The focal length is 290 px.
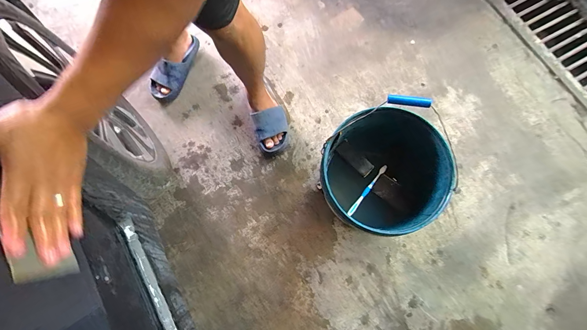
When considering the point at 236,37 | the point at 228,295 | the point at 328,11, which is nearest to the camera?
the point at 236,37

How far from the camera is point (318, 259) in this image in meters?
0.949

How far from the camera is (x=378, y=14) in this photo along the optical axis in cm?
121.9

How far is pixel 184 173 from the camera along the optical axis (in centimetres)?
103.7

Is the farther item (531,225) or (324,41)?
(324,41)

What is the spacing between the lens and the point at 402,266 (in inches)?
37.13

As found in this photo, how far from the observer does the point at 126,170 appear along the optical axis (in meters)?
0.630

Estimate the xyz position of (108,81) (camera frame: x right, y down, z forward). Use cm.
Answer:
(-22.7, -10.3, 35.2)

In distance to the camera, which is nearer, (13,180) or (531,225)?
(13,180)

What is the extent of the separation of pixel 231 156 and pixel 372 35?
753 millimetres

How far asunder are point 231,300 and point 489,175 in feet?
3.194

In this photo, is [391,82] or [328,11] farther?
[328,11]

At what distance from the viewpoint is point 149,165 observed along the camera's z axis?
766 millimetres

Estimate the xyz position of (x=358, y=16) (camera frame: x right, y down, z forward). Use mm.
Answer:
(275, -624, 1204)

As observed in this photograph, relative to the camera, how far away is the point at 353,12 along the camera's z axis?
1215 mm

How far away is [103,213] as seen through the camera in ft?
1.544

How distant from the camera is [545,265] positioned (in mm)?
949

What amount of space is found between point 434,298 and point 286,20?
1.173 meters

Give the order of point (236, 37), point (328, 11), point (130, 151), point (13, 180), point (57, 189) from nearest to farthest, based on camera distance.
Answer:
1. point (13, 180)
2. point (57, 189)
3. point (236, 37)
4. point (130, 151)
5. point (328, 11)

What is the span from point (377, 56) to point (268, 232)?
800mm

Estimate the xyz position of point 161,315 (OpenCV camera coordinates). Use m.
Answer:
(-0.208, 0.237, 0.452)

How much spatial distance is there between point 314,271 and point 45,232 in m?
0.759

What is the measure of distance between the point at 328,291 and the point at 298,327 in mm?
146
